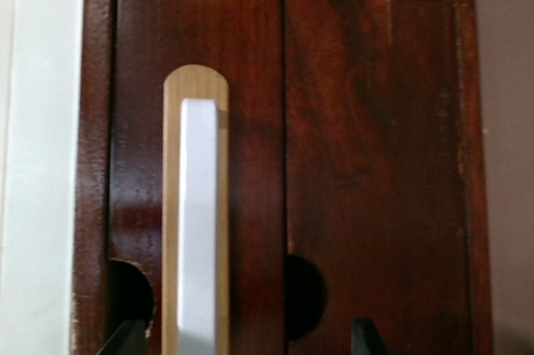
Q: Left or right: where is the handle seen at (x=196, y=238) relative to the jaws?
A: left
